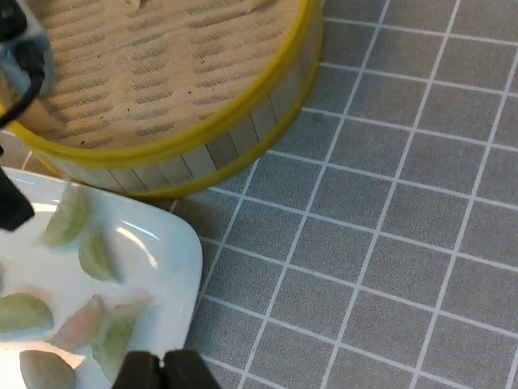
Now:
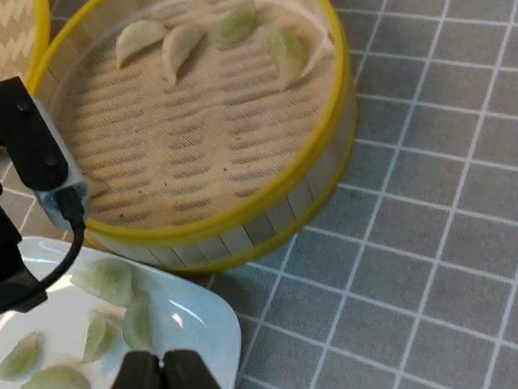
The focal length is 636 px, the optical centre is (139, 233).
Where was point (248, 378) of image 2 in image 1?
[209, 298]
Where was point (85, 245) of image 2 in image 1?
[47, 174]
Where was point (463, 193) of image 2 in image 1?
[424, 113]
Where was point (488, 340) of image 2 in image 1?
[444, 253]
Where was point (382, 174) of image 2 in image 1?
[345, 96]
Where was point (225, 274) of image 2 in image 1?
[187, 199]
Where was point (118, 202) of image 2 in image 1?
[79, 129]
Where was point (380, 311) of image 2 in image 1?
[340, 229]
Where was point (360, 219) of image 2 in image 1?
[322, 141]
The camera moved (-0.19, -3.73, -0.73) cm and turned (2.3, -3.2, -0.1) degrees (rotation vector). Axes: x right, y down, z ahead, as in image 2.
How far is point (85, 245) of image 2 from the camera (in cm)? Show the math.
In image 1: (47, 174)
Lens distortion: small
Without the rotation = (47, 174) rotated by (-2.3, 3.2, 0.1) degrees = (83, 200)
Disparity in y = 200 - 245 = -45 px
Pixels from centre = 200 - 233 = -33 px
Depth = (focal length × move down - pixels from centre × move ahead) / disparity = (636 × (-3.73) - (-33) × (-0.73)) / (-45) = (-2372.28 - 24.09) / (-45) = -2396.37 / (-45) = 53.3 cm
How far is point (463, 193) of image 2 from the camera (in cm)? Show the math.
In image 1: (424, 113)
Lens distortion: small
Without the rotation = (424, 113) rotated by (-2.3, 3.2, 0.1) degrees = (466, 137)
Disparity in y = 137 - 193 = -56 px
Pixels from centre = 137 - 233 = -96 px
Depth = (focal length × move down - pixels from centre × move ahead) / disparity = (636 × (-3.73) - (-96) × (-0.73)) / (-56) = (-2372.28 - 70.08) / (-56) = -2442.36 / (-56) = 43.6 cm
